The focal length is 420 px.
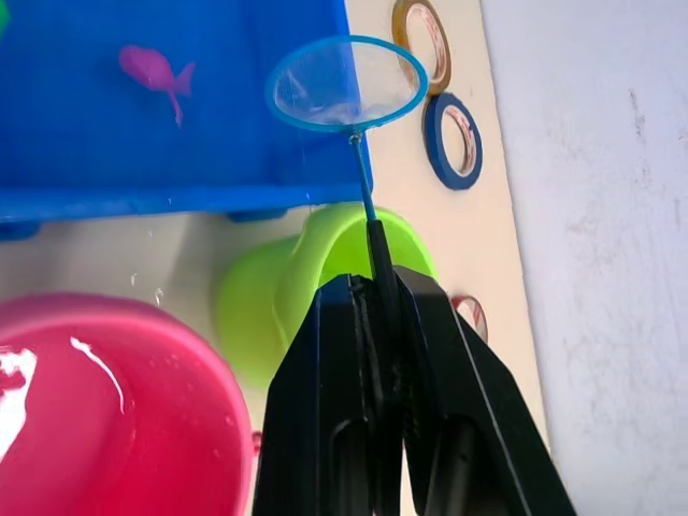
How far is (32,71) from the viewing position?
184 millimetres

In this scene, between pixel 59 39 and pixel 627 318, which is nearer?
pixel 59 39

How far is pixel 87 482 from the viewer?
0.595 ft

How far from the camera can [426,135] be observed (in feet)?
1.474

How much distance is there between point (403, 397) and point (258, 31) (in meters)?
0.276

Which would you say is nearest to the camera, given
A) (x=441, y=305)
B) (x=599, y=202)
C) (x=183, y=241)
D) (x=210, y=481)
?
(x=441, y=305)

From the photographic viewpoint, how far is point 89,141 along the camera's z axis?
19.7cm

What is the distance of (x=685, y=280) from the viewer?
0.516m

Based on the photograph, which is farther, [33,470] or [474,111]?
[474,111]

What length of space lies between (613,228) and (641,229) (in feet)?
0.102

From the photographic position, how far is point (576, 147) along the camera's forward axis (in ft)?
1.859

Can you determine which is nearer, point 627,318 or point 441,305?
point 441,305

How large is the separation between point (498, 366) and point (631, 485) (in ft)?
2.392

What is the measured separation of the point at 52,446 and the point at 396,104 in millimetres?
205

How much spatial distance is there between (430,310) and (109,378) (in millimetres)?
174

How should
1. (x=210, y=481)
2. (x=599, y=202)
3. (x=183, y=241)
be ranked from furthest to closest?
1. (x=599, y=202)
2. (x=183, y=241)
3. (x=210, y=481)

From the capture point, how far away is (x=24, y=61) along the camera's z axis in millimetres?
182

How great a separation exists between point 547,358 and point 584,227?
20.6cm

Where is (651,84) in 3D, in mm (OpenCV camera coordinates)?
(374, -207, 503)

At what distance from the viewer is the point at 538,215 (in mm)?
614

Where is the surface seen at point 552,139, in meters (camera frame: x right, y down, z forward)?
(0.292, -0.162, 0.585)

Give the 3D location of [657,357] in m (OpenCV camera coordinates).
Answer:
(0.415, 0.135, 0.548)

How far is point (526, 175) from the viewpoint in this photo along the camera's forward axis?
61.5 cm
